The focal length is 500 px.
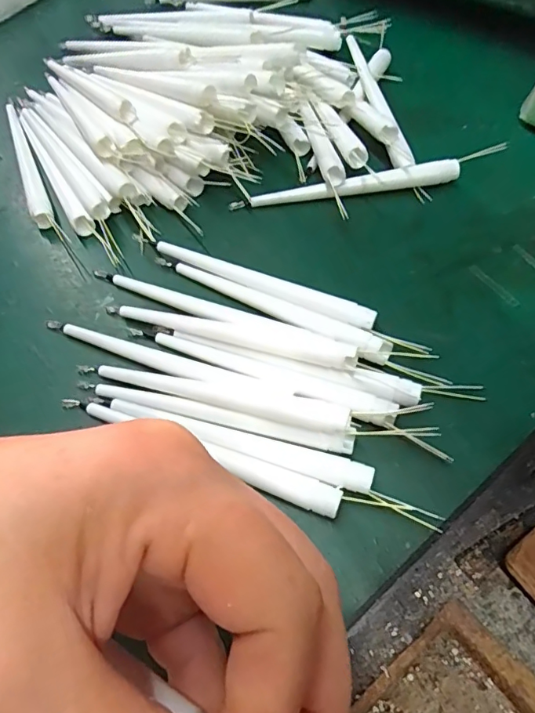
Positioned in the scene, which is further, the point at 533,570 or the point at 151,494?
the point at 533,570

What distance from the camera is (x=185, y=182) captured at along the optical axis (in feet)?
0.91

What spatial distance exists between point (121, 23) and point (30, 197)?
0.569 feet

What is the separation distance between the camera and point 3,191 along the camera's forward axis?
0.960 feet

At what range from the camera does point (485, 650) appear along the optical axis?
15.6 cm

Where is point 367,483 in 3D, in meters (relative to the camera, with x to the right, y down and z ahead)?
(0.038, 0.049, 0.189)

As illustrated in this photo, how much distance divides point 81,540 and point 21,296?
0.644 ft

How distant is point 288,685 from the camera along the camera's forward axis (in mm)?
91

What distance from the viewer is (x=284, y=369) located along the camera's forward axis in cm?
21.5

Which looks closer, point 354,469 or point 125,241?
point 354,469

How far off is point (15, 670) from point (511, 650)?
0.15 metres

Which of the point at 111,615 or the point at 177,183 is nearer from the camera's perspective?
the point at 111,615

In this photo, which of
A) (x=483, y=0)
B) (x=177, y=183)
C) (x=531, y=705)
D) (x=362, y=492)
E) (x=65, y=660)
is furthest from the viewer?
(x=483, y=0)

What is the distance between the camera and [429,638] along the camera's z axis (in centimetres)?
15.8

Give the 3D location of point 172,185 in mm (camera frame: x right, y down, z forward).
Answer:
(-51, -93, 276)

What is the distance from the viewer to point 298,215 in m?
0.28

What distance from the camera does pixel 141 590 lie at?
12.4cm

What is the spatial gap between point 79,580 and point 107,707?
0.072 ft

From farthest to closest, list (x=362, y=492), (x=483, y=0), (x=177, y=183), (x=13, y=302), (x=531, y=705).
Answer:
1. (x=483, y=0)
2. (x=177, y=183)
3. (x=13, y=302)
4. (x=362, y=492)
5. (x=531, y=705)

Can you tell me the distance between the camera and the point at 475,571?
167 mm

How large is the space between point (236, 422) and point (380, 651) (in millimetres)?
97

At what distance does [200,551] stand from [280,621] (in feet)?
0.07

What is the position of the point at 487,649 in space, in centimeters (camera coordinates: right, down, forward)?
(7.1, 9.4, 15.6)
